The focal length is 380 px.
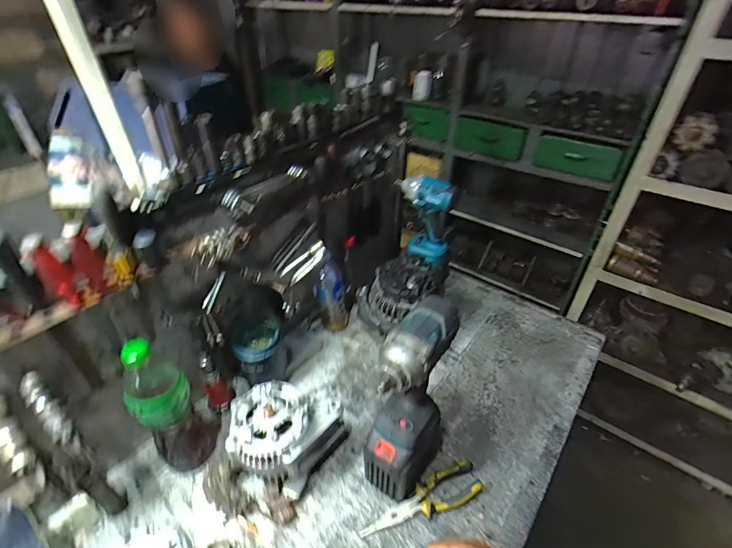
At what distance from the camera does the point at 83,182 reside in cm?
99.9

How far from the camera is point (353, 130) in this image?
752 mm

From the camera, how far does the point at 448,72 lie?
163.4 centimetres

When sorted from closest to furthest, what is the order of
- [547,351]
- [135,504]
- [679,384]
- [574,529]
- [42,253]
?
[42,253]
[135,504]
[547,351]
[679,384]
[574,529]

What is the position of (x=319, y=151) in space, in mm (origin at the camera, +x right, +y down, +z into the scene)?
(-87, -229, 703)

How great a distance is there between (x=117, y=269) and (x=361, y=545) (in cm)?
51.0

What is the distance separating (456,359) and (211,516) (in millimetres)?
532

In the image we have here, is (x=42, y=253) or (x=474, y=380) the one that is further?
(x=474, y=380)

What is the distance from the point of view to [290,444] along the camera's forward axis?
1.769 ft

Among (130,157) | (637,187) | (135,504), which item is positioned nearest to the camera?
(130,157)

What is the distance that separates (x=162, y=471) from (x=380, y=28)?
1944mm

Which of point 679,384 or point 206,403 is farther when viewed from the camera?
point 679,384

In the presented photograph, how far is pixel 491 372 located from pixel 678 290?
0.787m

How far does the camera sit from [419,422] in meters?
0.524

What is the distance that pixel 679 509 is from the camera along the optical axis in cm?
138.8

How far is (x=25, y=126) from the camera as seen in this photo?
1175 mm

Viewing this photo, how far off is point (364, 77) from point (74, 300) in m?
1.786

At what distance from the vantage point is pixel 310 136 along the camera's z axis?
0.687 meters

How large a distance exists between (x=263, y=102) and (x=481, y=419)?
2259 mm

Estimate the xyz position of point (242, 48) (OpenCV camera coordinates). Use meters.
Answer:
(-0.703, -1.283, 2.137)

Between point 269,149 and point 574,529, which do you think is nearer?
point 269,149

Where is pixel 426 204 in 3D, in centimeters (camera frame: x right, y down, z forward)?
(14.0, -16.0, 86.6)

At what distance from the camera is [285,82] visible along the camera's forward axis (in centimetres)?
226.2
